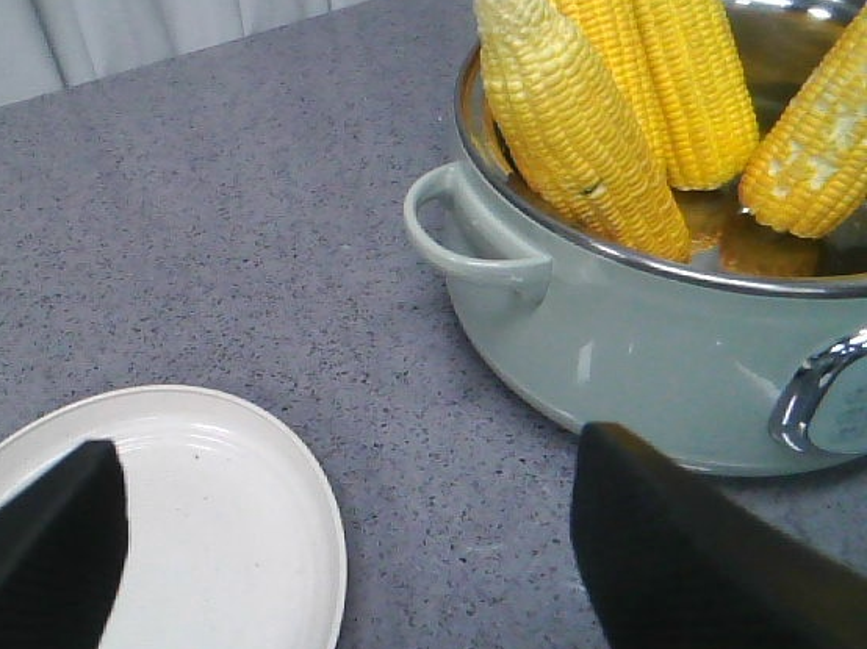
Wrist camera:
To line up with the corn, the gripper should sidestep right.
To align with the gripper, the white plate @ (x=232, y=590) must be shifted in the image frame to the right.
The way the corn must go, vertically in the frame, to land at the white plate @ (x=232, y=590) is down.
